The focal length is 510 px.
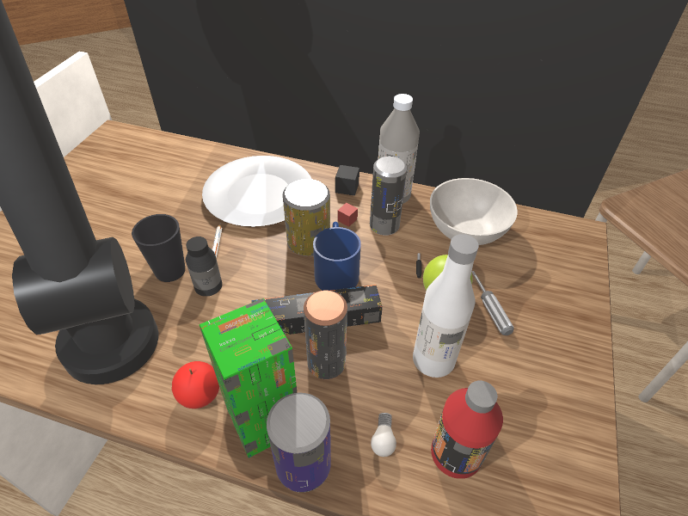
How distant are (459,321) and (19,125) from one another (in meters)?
0.508

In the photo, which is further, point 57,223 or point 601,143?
point 601,143

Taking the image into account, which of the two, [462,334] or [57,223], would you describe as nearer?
[57,223]

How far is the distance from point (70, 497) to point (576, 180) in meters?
1.449

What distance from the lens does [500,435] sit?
64.5 centimetres

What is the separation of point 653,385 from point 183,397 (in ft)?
4.521

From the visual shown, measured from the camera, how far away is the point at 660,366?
1600 mm

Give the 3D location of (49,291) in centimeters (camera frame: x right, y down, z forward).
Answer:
(-33.4, 3.9, 57.9)

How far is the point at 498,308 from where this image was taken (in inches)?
29.82

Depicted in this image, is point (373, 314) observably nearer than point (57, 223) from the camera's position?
No

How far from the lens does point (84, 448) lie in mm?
1324

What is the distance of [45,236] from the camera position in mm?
549

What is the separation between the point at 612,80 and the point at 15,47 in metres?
0.918

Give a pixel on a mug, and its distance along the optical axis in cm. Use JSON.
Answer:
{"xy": [336, 248], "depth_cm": 82.0}

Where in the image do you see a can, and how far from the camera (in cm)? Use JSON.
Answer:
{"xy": [326, 334], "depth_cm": 61.2}

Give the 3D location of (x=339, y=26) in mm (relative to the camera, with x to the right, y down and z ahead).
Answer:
(-9, -458, 1007)

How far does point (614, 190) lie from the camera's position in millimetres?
2191

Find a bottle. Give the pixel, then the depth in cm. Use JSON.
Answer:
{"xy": [467, 430], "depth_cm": 53.1}

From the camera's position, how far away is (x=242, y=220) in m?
0.890

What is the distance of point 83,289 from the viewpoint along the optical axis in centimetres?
58.8
